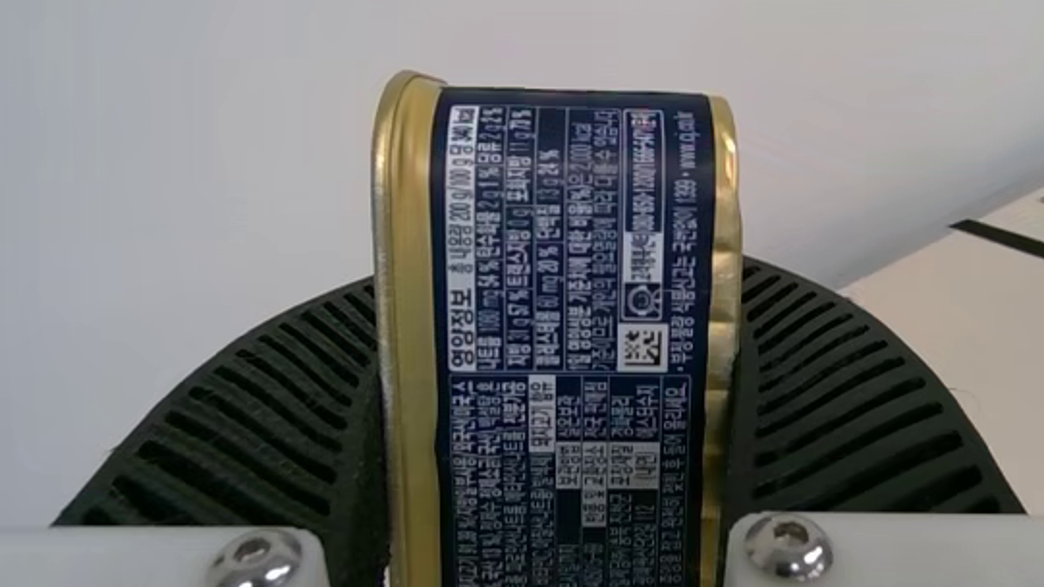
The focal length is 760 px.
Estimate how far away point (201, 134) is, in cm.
38.9
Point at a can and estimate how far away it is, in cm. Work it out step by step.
Location: (560, 226)
Edges: (382, 378), (731, 363)
Size in pixels = √((731 - 382)² + (378 - 363)²) = 349 px
Physical size ≈ 4.6 cm
Depth = focal length · physical size / size in pixels = 760 · 4.6 / 349 = 10.0 cm
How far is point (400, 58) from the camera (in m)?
0.428
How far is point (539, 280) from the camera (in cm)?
9.8
